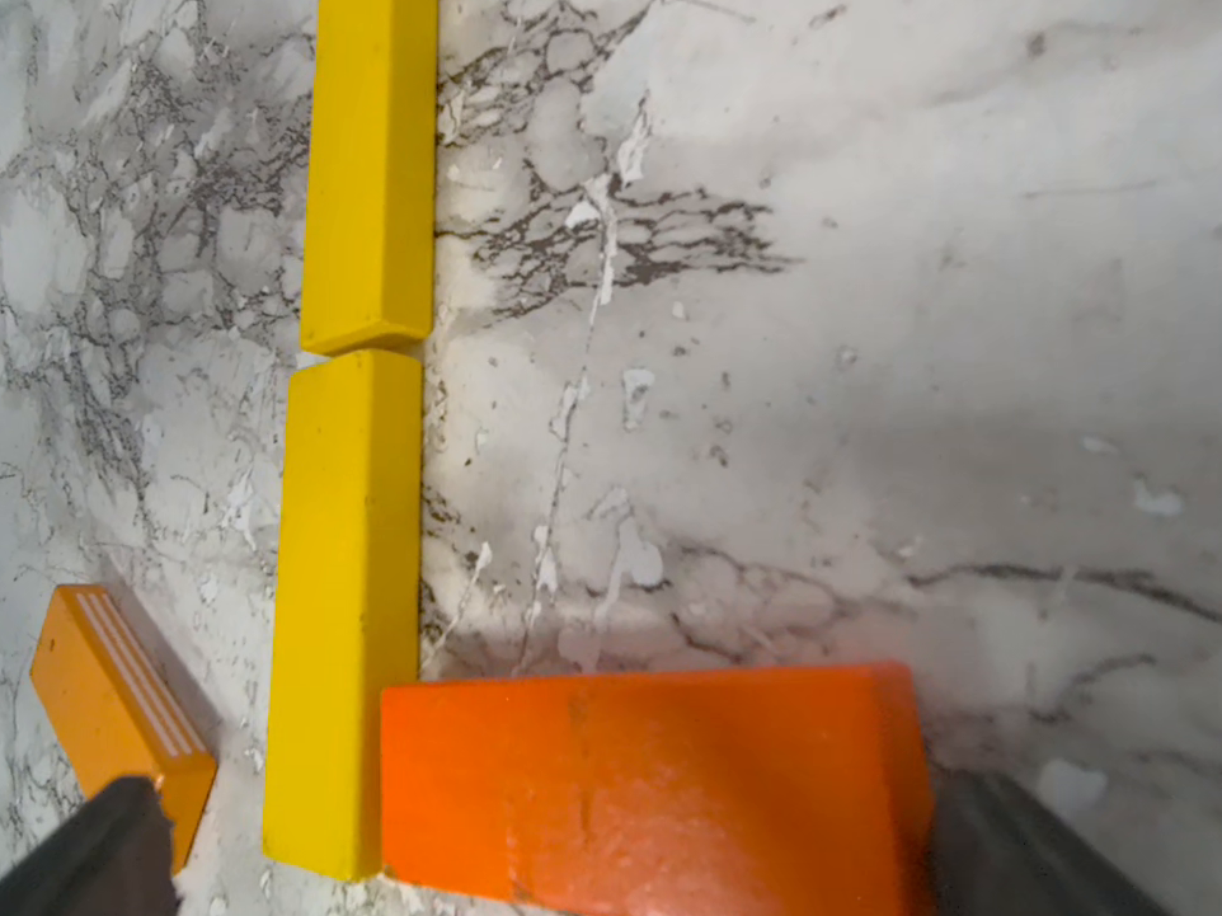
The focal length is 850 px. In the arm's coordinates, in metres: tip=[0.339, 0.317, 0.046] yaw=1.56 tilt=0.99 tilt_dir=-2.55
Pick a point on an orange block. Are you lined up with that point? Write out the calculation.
Orange block: pixel (638, 806)
Spot straight below the gripper: (656, 802)
Gap right in the image ≈ -0.003 m
Gap up in the image ≈ 0.000 m
Image right, in the arm's axes = (cos(yaw), sin(yaw)) = (cos(1.56), sin(1.56)) = (0.011, 1.000)
Image up, in the arm's axes = (-sin(yaw), cos(yaw)) = (-1.000, 0.011)
Move = gap right * image right + gap up * image up = -0.003 * (0.011, 1.000) + 0.000 * (-1.000, 0.011) = (0.000, -0.003) m
Goal = tip + move = (0.339, 0.317) + (0.000, -0.003) = (0.339, 0.314) m
Distance to move = sqrt(0.000^2 + (-0.003)^2) = 0.003 m
Lined up (within 0.02 m)? 0.003 < 0.02, so yes
